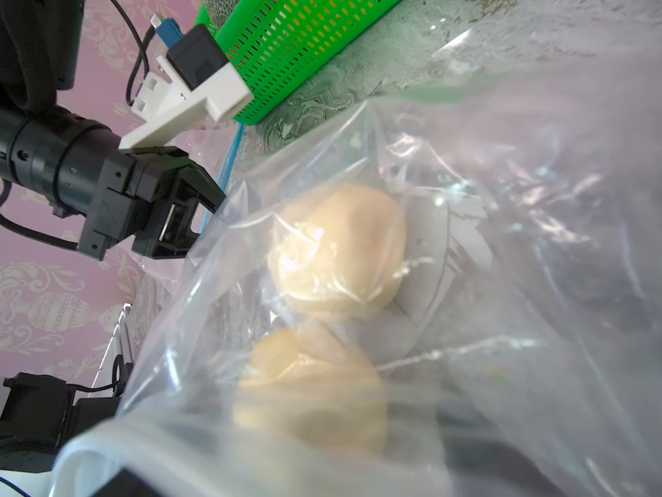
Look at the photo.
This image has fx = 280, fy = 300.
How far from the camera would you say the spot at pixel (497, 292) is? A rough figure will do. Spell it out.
one hundred thirty-two millimetres
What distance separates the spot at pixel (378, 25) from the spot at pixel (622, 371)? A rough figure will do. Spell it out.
two hundred eighty-four millimetres
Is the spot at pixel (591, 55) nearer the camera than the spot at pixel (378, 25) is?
yep
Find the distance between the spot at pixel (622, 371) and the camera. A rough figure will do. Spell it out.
ninety-nine millimetres
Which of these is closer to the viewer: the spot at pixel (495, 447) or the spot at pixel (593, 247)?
the spot at pixel (495, 447)
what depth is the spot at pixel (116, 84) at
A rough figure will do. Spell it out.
five hundred fifty millimetres
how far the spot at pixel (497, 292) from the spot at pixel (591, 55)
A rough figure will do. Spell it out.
one hundred twelve millimetres
